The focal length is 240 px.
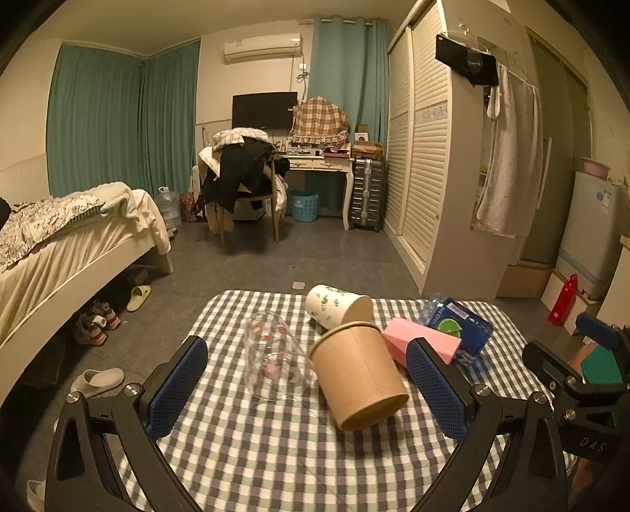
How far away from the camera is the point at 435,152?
117.3cm

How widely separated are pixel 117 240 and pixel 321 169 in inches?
67.76

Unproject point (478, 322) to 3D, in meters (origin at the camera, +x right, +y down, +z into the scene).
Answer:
(0.228, 0.071, 0.256)

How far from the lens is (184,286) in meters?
1.336

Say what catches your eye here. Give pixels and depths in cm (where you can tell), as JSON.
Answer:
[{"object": "checkered desk", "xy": [275, 452], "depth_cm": 17.8}, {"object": "white printed paper cup", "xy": [337, 305], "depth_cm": 30.3}, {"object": "clear glass", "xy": [275, 356]}, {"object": "brown paper cup", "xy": [360, 378], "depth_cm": 18.8}]

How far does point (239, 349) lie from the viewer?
0.298m

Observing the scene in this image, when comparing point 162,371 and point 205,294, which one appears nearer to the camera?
point 162,371

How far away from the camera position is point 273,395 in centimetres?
24.1

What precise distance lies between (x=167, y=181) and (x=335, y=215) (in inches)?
88.22

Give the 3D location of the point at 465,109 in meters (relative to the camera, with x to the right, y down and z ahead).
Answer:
(0.778, -0.778, 0.791)

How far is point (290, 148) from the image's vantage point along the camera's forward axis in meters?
2.150

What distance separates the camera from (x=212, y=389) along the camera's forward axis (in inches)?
9.33

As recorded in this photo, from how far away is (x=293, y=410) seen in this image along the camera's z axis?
22.5 cm

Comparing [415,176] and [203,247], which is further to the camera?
[203,247]

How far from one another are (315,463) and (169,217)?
2.587 metres

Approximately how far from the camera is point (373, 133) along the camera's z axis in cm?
217.7

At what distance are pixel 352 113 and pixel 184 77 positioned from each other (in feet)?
7.145

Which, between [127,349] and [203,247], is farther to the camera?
[203,247]
